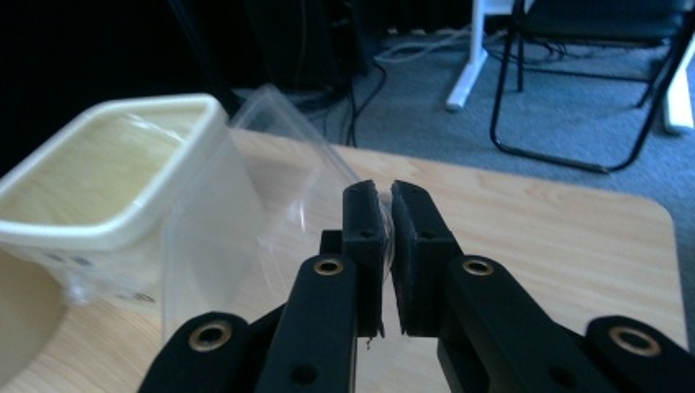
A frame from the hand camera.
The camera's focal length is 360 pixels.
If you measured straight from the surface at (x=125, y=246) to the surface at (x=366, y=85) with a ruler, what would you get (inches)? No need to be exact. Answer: 65 inches
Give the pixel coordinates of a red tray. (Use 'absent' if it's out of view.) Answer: absent
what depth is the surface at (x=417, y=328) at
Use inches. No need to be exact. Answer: 3 inches
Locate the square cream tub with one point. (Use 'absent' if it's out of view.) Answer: (x=105, y=189)
